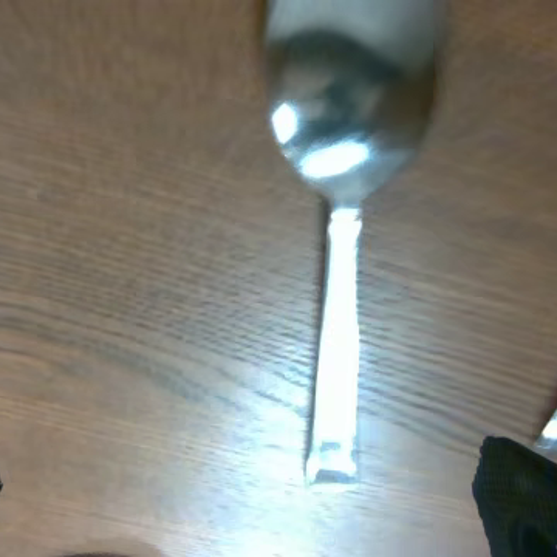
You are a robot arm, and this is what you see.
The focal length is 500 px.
| depth of the shiny metal spoon at <350, 47> | 12.6 cm |
| TCP correction for the shiny metal spoon at <350, 47> | right: 3.0 cm / up: 7.1 cm |
